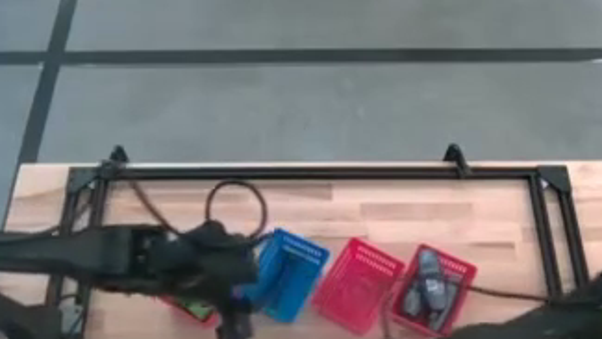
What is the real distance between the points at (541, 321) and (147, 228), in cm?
47.6
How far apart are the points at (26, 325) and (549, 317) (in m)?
0.727
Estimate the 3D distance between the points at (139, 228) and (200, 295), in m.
0.123
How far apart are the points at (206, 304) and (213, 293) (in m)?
0.033
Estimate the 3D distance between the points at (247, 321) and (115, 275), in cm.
18.5
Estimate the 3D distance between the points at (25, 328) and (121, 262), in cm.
30.2
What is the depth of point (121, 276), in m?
0.689
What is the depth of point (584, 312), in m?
0.654
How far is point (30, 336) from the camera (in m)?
0.886
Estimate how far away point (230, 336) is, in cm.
77.5
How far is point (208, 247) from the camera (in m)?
0.692
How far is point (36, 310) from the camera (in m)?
0.906
